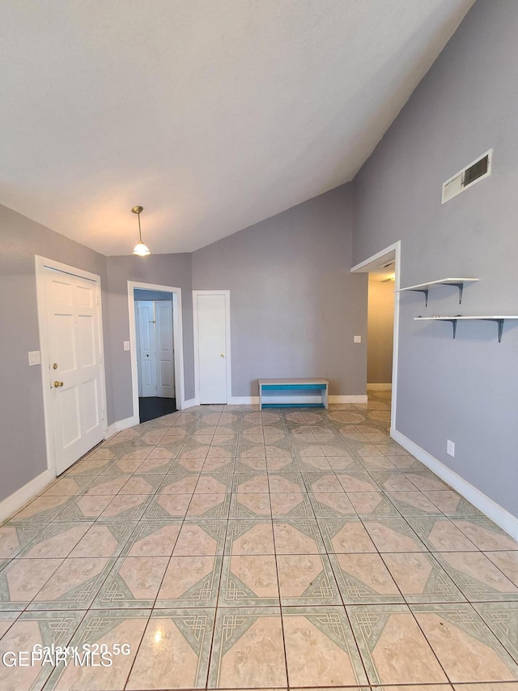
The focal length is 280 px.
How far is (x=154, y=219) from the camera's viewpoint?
3.05m

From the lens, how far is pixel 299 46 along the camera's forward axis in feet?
5.80

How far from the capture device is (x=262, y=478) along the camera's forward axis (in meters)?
2.52

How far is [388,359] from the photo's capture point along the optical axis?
569cm

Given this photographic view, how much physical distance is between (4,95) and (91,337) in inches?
89.3

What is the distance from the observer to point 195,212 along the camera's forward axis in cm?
327

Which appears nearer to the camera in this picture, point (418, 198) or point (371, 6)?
point (371, 6)

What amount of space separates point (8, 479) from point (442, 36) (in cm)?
489

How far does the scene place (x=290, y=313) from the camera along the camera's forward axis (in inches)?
190

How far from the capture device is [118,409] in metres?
3.68

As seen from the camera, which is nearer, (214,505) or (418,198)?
(214,505)

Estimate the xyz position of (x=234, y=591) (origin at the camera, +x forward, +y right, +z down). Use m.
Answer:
(1.44, -0.13, 1.29)

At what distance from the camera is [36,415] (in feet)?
7.83

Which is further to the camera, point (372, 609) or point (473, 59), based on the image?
point (473, 59)

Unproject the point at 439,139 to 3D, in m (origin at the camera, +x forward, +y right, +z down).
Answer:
(2.41, 1.59, -1.80)

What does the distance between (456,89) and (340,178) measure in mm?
2214

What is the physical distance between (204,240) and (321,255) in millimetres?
1989

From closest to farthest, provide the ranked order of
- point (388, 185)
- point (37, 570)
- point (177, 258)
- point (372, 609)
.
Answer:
point (372, 609), point (37, 570), point (388, 185), point (177, 258)

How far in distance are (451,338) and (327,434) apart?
184 centimetres

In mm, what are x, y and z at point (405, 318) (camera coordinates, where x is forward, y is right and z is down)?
(3072, 1632, -298)

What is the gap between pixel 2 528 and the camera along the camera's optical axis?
1966 millimetres

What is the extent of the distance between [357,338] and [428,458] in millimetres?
2509

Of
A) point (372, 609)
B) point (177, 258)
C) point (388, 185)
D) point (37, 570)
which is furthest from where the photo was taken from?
point (177, 258)
